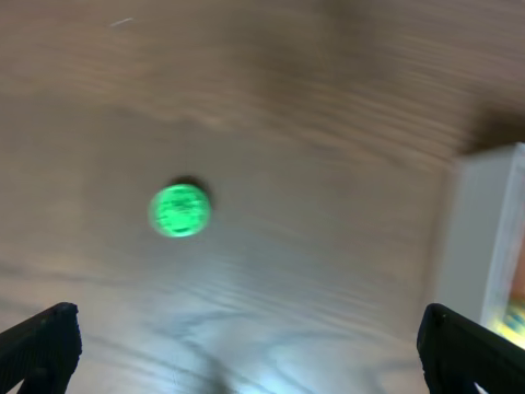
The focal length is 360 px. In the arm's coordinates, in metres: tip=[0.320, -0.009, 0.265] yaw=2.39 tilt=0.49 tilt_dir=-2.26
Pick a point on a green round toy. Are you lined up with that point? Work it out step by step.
Green round toy: at (179, 207)
Spot straight below the gripper: (250, 239)
Offset right in the picture: about -0.071 m
Offset up in the picture: about 0.032 m
Picture right, in the arm's axes = (cos(yaw), sin(yaw)) = (cos(2.39), sin(2.39)) = (-0.731, 0.683)
Picture up, in the arm's axes = (-sin(yaw), cos(yaw)) = (-0.683, -0.731)
Move = offset right * picture right + offset up * picture up = -0.071 * (-0.731, 0.683) + 0.032 * (-0.683, -0.731) = (0.030, -0.072) m
Goal = tip + move = (0.320, -0.009) + (0.030, -0.072) = (0.350, -0.081) m
Length of the move = sqrt(0.030^2 + (-0.072)^2) = 0.078 m
Lined up (within 0.02 m)? 0.078 >= 0.02, so no
